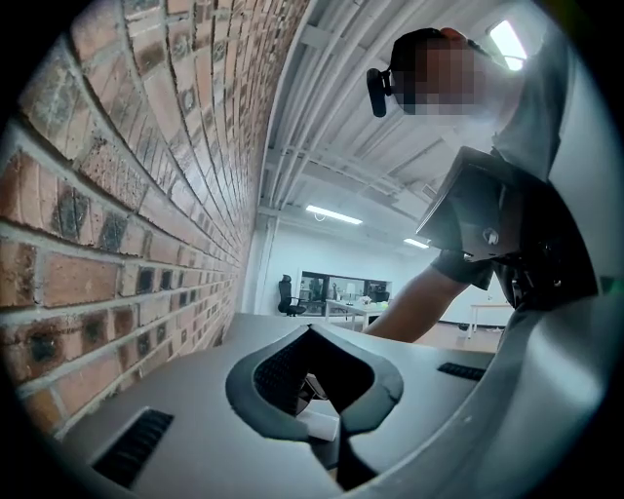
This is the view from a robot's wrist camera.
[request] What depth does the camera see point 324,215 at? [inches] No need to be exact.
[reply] 144
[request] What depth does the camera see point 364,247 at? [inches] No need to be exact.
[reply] 181
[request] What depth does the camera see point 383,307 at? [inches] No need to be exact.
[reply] 86
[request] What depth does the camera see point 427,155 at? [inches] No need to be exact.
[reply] 65
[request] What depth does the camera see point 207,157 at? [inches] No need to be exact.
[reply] 12
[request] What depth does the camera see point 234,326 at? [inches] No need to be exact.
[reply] 32
